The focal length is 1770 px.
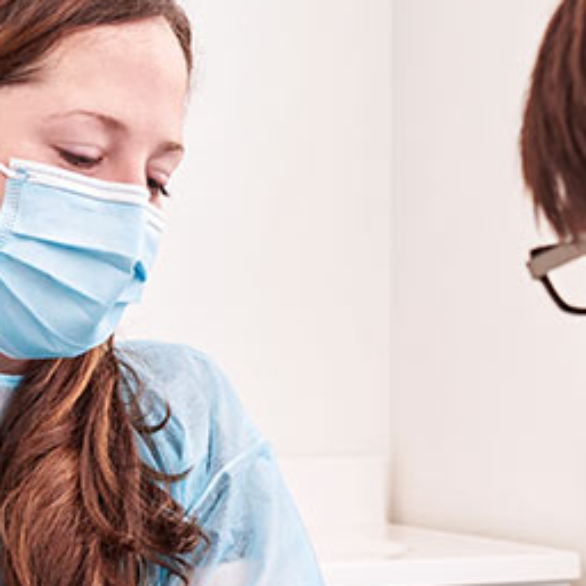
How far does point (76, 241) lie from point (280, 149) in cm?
144

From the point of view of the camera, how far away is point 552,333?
250 centimetres

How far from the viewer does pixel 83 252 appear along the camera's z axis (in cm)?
146

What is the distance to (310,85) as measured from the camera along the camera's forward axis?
2.90 m

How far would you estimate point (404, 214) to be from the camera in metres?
2.91

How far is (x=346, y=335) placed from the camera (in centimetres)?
291

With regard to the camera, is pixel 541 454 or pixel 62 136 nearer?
pixel 62 136

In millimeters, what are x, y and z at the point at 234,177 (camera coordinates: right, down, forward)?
(-93, -183, 2843)

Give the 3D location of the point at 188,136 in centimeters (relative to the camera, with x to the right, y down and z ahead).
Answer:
(-16, -25, 282)

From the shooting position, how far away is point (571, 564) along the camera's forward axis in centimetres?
235

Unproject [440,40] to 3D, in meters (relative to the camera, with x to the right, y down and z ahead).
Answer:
(0.23, -0.39, 2.82)

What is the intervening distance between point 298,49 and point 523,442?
0.76 metres

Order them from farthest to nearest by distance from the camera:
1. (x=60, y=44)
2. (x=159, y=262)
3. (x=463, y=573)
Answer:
(x=159, y=262) → (x=463, y=573) → (x=60, y=44)

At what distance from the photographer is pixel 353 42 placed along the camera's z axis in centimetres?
293

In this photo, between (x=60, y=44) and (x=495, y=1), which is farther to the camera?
(x=495, y=1)

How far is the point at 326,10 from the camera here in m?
2.90

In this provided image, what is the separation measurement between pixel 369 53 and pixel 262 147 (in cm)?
25

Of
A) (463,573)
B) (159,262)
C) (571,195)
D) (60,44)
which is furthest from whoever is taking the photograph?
(159,262)

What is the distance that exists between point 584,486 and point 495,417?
0.26 m

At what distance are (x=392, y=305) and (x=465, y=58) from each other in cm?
43

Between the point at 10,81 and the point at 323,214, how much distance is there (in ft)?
4.83

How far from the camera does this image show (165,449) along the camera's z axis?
1558 millimetres

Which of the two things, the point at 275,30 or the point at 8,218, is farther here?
the point at 275,30
